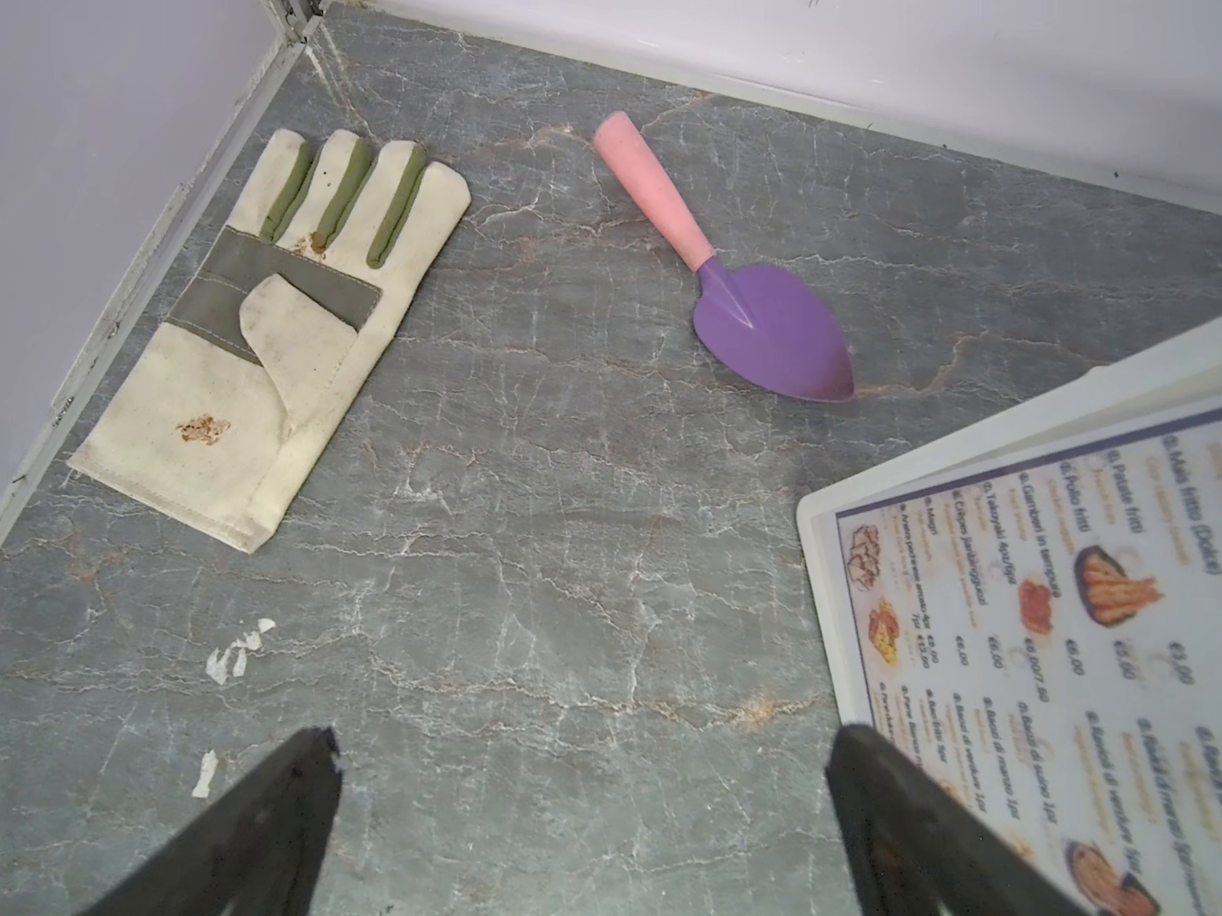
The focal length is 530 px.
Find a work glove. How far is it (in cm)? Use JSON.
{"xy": [222, 416], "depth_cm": 31.1}
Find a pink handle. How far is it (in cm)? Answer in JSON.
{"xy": [619, 142], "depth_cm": 32.0}
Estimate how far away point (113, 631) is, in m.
0.281
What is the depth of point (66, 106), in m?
0.325
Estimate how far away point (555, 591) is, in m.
0.281
